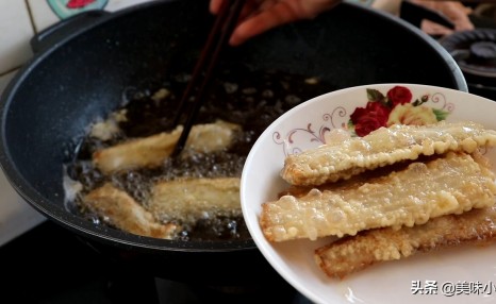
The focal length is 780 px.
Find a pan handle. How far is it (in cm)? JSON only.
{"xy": [64, 30], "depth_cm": 60.5}
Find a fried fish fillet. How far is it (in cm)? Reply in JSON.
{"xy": [164, 147], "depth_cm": 59.8}
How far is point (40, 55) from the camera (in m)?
0.576
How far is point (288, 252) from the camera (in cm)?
40.9
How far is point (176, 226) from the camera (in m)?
0.540
